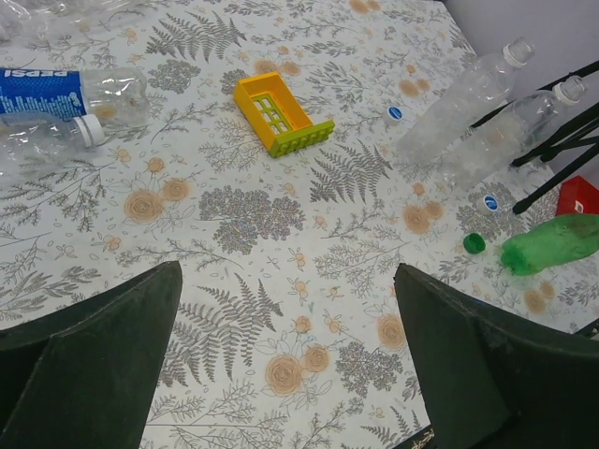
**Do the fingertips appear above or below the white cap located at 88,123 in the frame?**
below

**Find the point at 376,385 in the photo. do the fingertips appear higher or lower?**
higher

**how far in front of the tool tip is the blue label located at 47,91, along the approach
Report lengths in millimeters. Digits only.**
251

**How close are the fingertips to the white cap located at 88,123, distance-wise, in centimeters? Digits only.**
33.0

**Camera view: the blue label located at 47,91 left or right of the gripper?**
left

